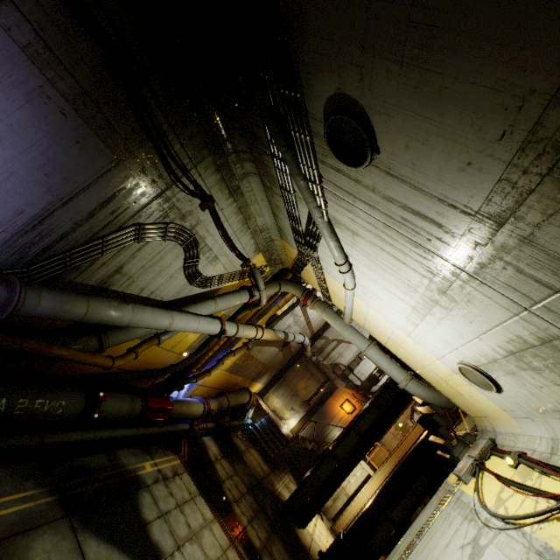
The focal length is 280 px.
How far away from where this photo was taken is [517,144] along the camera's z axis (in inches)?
90.7

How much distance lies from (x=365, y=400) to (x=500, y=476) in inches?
580

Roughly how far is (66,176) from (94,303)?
2.12 meters

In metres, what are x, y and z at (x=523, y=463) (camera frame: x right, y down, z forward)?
(4.65, 3.50, 5.34)

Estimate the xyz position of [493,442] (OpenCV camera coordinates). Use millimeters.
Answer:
(5172, 3940, 6797)

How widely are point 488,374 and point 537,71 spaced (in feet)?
17.5

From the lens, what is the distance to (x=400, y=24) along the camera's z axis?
230 centimetres

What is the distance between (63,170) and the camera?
14.3 feet

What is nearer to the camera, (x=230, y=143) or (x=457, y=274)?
(x=457, y=274)

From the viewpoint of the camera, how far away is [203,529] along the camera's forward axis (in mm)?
7273

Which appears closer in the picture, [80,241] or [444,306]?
[444,306]

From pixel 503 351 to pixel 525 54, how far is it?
424cm

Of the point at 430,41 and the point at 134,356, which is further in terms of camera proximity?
the point at 134,356

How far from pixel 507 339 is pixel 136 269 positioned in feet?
23.6

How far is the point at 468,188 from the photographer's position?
2.92m

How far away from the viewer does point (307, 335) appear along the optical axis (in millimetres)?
20781

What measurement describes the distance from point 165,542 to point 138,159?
7.92 metres

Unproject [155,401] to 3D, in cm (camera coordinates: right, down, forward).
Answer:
(-383, 373, 861)

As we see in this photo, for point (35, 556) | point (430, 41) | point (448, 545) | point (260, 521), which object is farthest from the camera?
point (260, 521)

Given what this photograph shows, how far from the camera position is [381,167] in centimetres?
361

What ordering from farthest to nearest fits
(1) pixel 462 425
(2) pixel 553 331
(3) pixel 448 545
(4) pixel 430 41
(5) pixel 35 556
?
1. (1) pixel 462 425
2. (3) pixel 448 545
3. (5) pixel 35 556
4. (2) pixel 553 331
5. (4) pixel 430 41

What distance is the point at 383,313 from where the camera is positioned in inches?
286

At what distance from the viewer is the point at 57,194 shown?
14.8 feet
